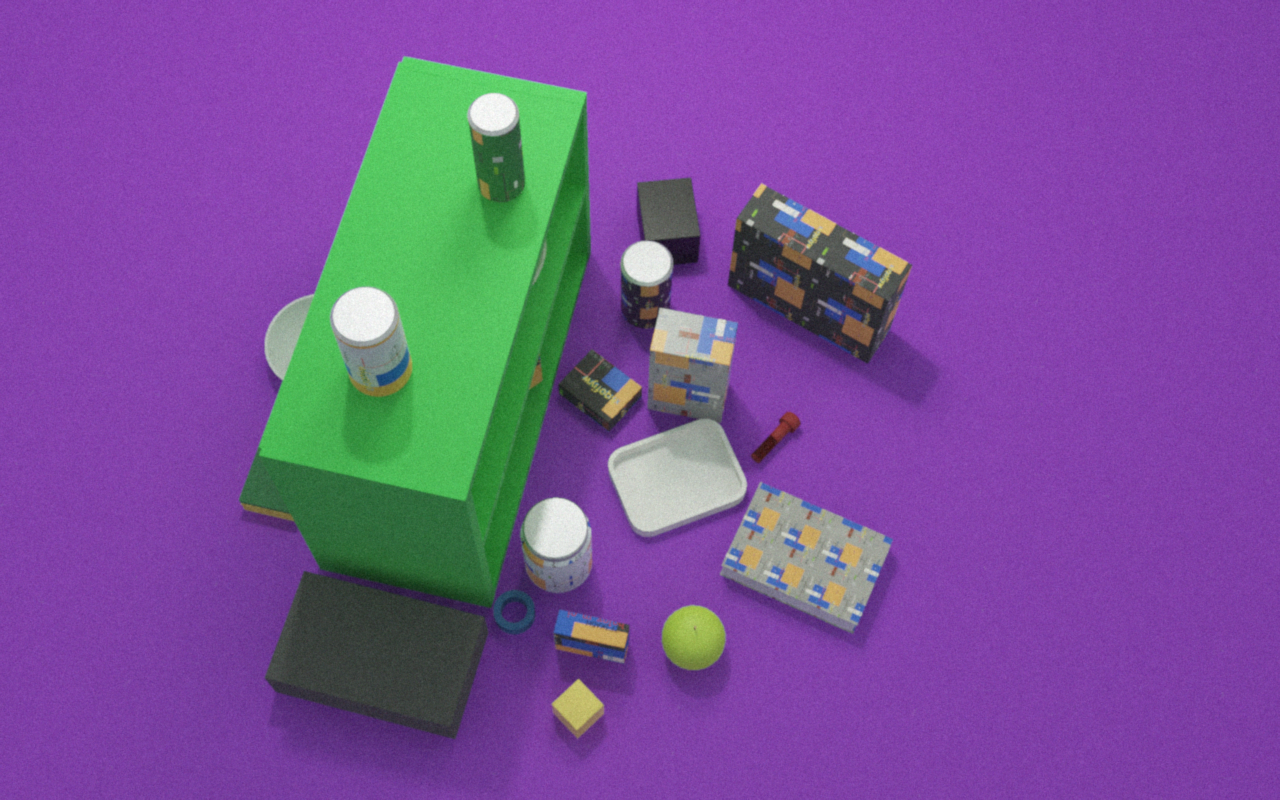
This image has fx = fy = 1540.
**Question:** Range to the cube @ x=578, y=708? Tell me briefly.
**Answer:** Approximately 5.8 ft.

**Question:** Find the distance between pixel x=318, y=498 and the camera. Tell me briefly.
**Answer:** It's roughly 5.4 ft from the lens.

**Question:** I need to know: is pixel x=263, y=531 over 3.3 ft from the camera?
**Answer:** yep

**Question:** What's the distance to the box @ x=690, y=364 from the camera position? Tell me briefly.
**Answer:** Estimated at 6.0 ft.

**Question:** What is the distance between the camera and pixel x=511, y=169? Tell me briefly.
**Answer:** That's 5.4 ft.

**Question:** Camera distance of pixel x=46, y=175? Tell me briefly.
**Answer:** Around 7.0 ft.

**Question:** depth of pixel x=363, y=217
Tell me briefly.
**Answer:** It's about 5.5 ft away.

